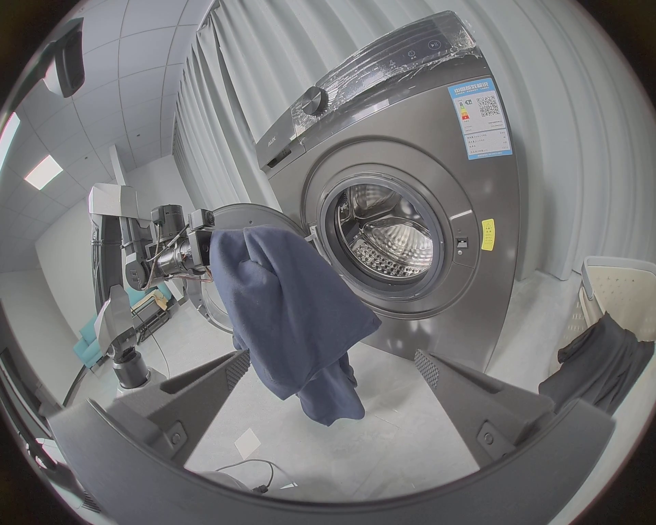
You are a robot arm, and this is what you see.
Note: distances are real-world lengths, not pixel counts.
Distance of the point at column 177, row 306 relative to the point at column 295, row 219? The distance is about 307.5 cm.
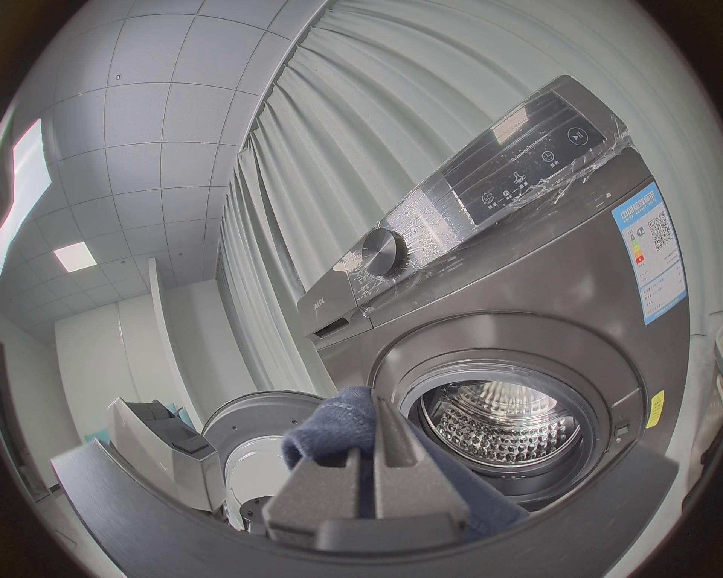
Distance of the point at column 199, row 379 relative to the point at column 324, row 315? The distance is about 371.8 cm.
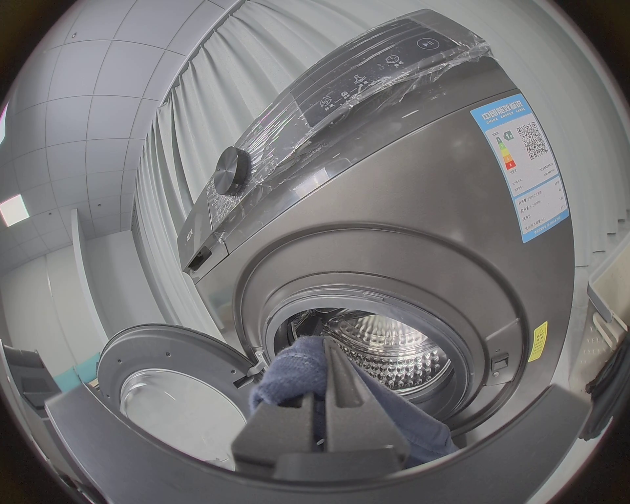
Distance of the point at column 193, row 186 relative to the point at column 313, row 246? The distance is about 134.0 cm.
